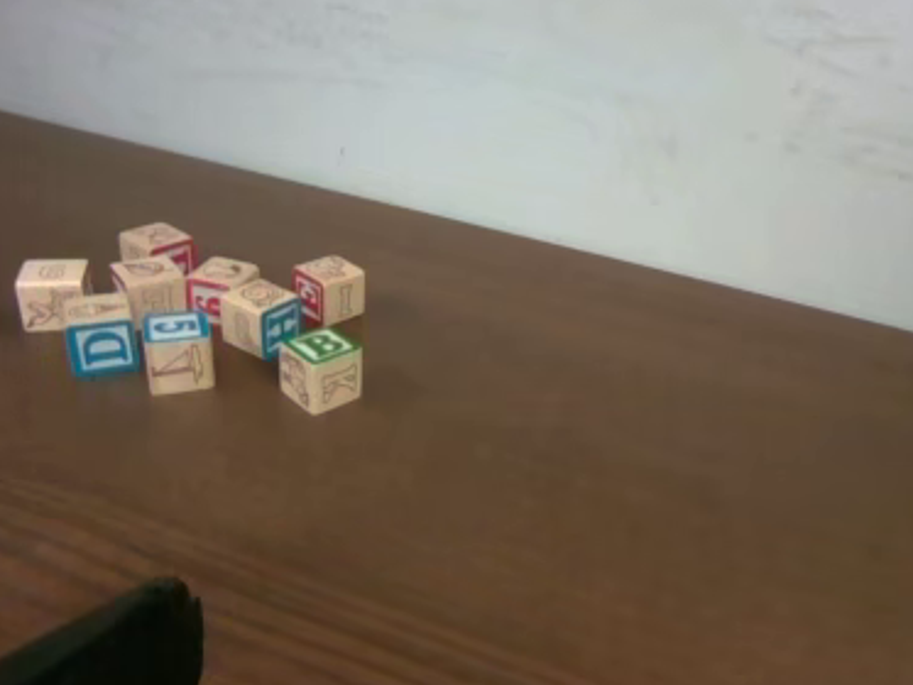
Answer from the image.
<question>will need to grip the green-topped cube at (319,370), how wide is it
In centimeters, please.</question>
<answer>Approximately 4.0 centimeters.</answer>
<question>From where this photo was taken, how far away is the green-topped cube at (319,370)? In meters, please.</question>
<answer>Approximately 0.396 meters.</answer>
